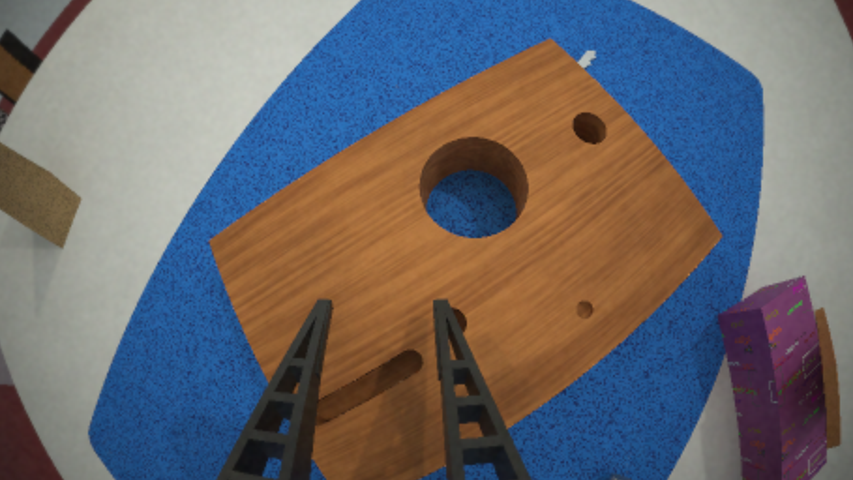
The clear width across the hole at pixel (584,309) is 0.7 cm.
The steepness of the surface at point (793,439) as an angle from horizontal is 0°.
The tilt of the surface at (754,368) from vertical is 0°.
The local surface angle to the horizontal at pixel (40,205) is 49°.
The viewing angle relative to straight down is 15°.
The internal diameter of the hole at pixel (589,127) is 1.7 cm.
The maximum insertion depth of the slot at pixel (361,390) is 1.3 cm.
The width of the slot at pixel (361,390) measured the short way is 0.9 cm.
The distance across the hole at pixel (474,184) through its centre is 4.5 cm.
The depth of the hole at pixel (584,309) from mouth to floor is 0.3 cm.
